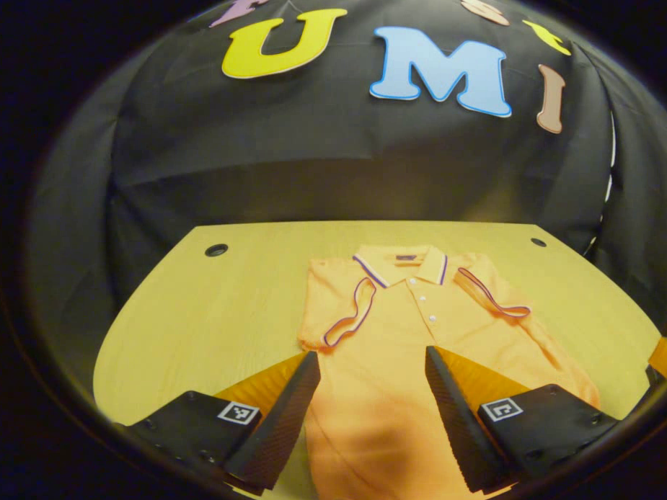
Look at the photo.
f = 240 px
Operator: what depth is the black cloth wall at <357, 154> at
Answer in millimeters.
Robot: 508 mm
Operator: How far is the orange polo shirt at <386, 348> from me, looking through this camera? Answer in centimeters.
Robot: 24.6 cm
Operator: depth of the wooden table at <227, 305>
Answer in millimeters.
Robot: 320 mm
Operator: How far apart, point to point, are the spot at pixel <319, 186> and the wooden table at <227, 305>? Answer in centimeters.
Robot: 38.3 cm
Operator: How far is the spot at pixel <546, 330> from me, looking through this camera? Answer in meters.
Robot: 0.215 m
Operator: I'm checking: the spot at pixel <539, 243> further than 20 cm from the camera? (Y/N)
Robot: Y
